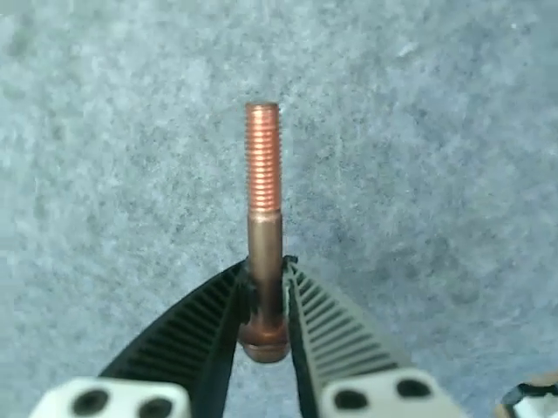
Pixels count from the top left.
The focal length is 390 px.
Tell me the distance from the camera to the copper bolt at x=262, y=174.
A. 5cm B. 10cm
B
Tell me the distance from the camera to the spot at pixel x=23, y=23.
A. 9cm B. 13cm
B
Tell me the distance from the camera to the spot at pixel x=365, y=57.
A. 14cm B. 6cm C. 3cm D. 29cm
A
